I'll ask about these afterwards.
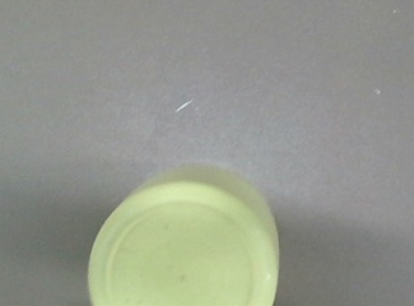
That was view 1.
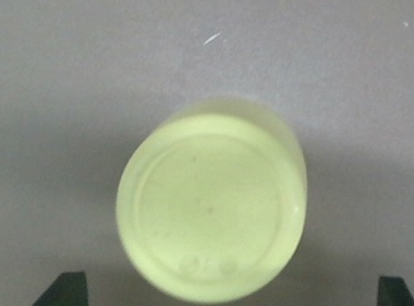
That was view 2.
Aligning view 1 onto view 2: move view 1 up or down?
up
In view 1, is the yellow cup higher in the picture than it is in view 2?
no
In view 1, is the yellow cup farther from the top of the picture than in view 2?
yes
